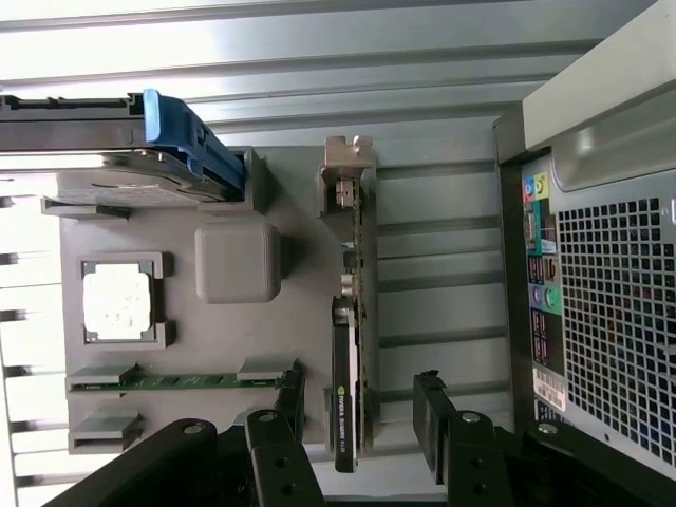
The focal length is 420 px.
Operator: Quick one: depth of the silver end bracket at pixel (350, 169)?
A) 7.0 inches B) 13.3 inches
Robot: A) 7.0 inches
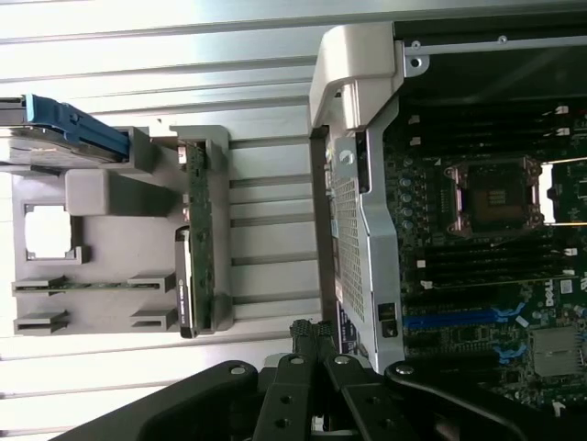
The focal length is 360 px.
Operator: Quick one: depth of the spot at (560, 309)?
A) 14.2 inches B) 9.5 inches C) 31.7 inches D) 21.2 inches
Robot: A) 14.2 inches
